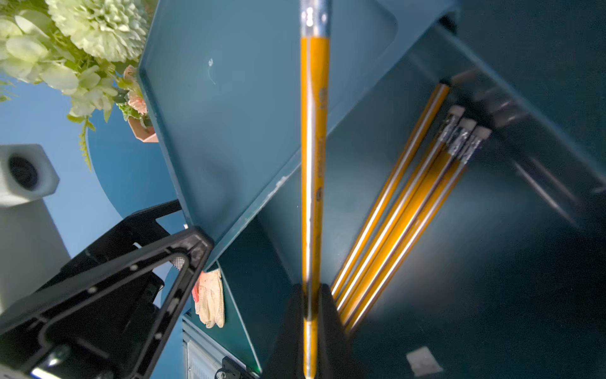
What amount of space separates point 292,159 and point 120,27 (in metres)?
0.204

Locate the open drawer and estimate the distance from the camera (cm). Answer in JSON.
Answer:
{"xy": [491, 263], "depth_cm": 12.1}

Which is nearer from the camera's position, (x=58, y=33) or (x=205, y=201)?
(x=205, y=201)

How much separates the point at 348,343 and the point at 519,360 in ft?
0.302

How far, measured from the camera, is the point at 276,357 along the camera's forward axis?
6.3cm

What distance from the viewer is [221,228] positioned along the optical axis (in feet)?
0.452

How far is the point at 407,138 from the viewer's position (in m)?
0.136

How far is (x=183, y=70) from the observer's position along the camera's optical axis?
0.542ft

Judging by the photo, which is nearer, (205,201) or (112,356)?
(112,356)

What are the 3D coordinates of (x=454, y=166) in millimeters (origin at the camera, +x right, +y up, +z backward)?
(88, 8, -122)

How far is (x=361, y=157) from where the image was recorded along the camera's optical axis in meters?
0.153

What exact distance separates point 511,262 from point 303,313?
119 mm

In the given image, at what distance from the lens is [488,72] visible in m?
0.076

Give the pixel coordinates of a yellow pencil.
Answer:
(312, 163)

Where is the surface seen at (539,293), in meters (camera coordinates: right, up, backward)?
(0.125, -0.055, -0.112)

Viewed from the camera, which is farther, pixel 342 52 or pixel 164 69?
pixel 164 69

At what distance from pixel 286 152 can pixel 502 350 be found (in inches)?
5.44

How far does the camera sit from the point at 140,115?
32.8cm

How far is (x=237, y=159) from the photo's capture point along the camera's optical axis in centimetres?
12.7
